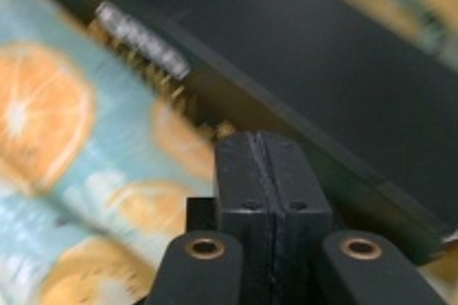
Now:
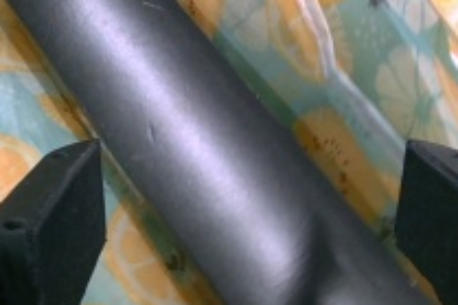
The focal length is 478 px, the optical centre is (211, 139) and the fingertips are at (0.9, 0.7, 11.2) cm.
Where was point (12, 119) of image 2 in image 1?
[32, 30]
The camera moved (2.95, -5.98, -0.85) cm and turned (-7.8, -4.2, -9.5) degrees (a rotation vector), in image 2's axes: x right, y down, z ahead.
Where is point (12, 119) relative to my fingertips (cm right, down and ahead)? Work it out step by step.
In image 1: (32, 30)
Lens distortion: small
With the camera's turn undone = (32, 30) rotated by (7.8, 4.2, 9.5) degrees = (90, -64)
Shift in y = -64 − 119 = -183 px
Pixels from centre = -64 − 139 = -203 px
Depth = (focal length × move down − pixels from centre × move ahead) ÷ shift = (478 × (-5.98) − (-203) × (-0.85)) ÷ (-183) = (-2858.44 − 172.55) ÷ (-183) = -3030.99 ÷ (-183) = 16.6 cm
Right of the camera = (x − centre x) × depth ÷ focal length = (12 − 211) × 16.6 ÷ 478 = -6.9 cm
Down from the camera = (y − centre y) × depth ÷ focal length = (119 − 139) × 16.6 ÷ 478 = -0.7 cm
From the fingertips = (right, down, depth) − fingertips = (-6.9, -0.7, 16.6) − (0.9, 0.7, 11.2) = (-7.8, -1.4, 5.4) cm
Between the fingers? no
